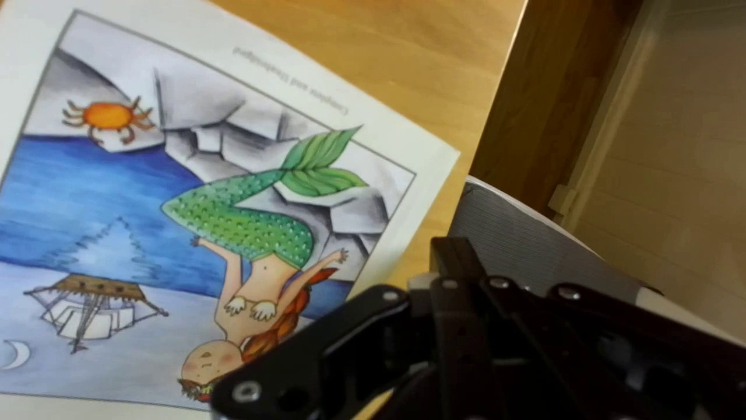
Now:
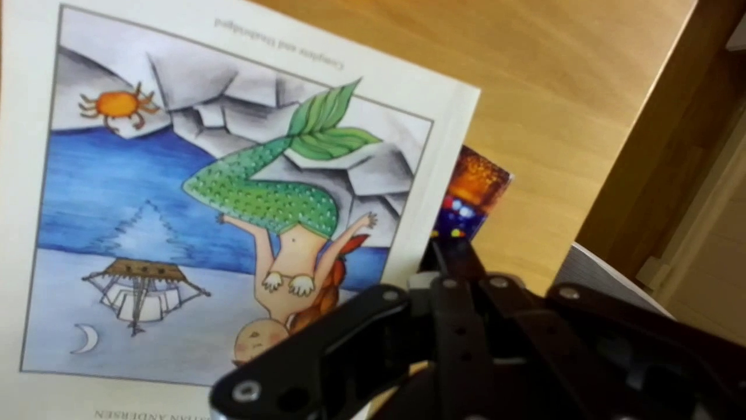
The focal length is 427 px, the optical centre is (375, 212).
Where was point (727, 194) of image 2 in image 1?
[618, 119]
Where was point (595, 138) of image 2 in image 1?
[468, 90]
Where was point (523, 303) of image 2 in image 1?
on the gripper
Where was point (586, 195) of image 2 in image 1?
[466, 148]
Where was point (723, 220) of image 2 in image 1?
[616, 143]
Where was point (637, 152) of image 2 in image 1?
[539, 88]
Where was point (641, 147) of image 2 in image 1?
[542, 83]
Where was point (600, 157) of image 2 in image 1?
[474, 109]
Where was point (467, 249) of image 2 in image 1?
on the gripper
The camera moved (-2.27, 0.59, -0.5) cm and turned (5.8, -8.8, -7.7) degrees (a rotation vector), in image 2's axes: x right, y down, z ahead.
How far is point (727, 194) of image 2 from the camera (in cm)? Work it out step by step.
Match in image 1: (618, 119)
Lens distortion: small
With the camera's turn undone = (618, 119) rotated by (-5.8, 8.8, 7.7) degrees = (718, 197)
Parallax in x = 718 - 727 = -9 px, too small to triangulate
Estimated depth ≈ 97.0 cm
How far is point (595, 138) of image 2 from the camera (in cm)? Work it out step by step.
Match in image 1: (468, 90)
Lens distortion: small
With the camera's turn undone = (468, 90) rotated by (-5.8, 8.8, 7.7) degrees = (550, 149)
Parallax in x = 550 - 595 = -45 px
Pixels from centre = 550 - 375 = 175 px
Depth = (focal length * move right - pixels from centre * move ahead) / parallax = (427 * (-2.27) - 175 * (-0.5)) / (-45) = (-969.29 - (-87.5)) / (-45) = -881.79 / (-45) = 19.6 cm
